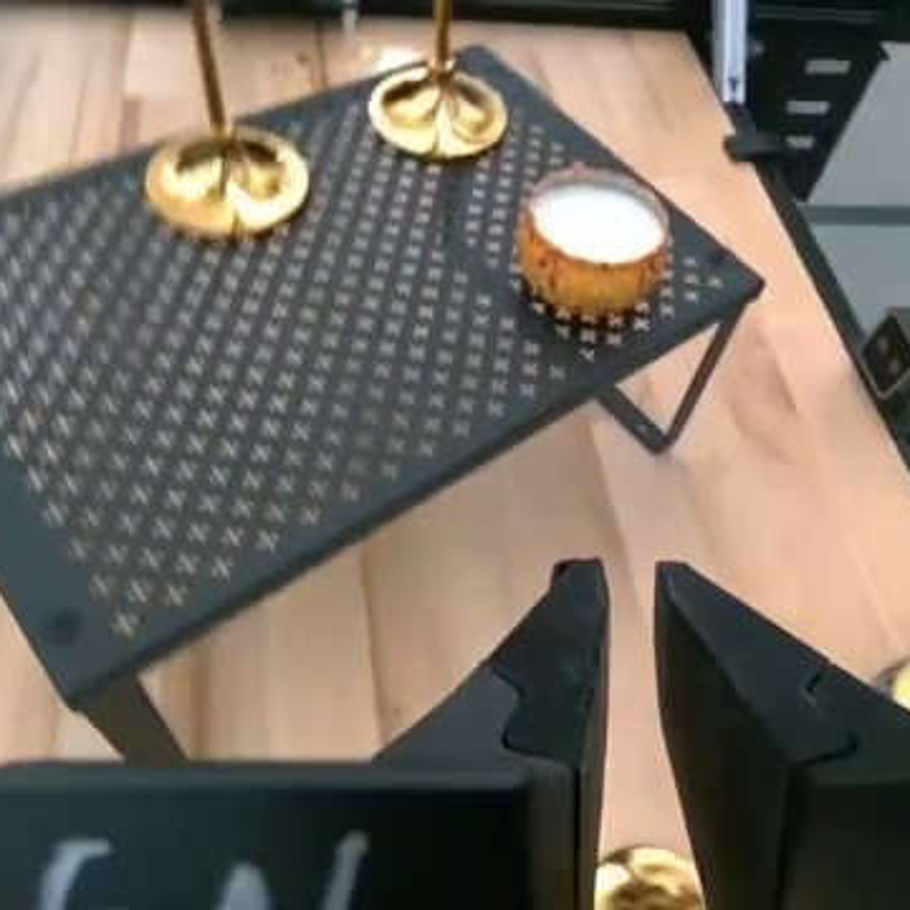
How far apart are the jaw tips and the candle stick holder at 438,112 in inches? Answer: 13.8
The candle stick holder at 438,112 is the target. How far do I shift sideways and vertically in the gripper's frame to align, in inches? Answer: 2.8 to the left, then 3.2 up
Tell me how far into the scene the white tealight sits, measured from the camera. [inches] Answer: 13.0
